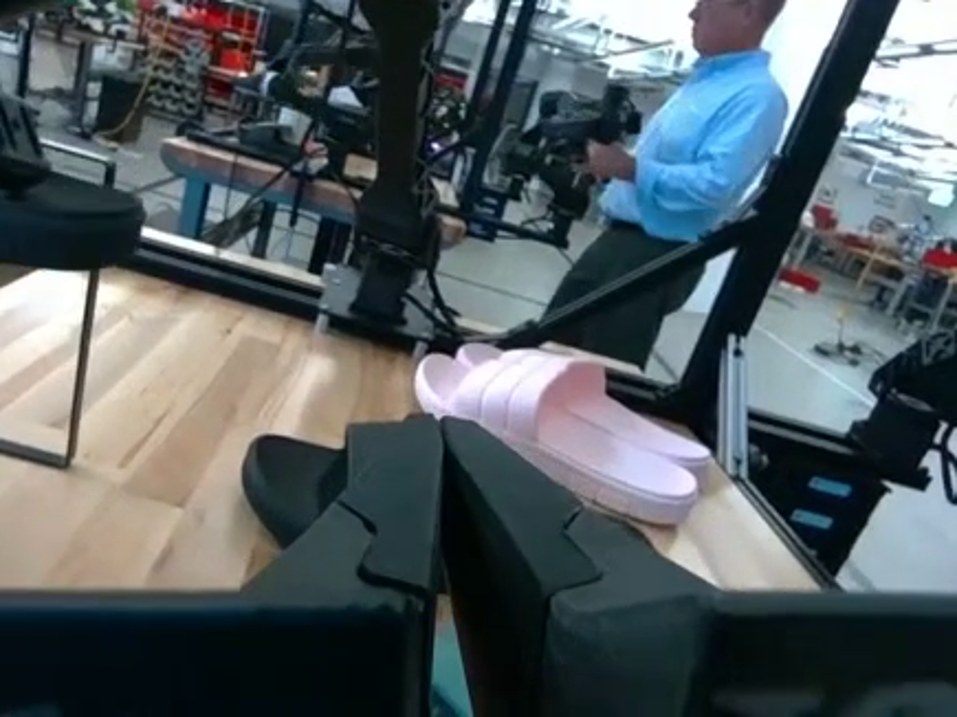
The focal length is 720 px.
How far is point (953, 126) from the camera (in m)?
3.591
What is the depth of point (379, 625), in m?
0.035
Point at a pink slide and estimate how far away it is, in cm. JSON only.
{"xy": [520, 396], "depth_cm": 58.5}
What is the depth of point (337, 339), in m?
0.766
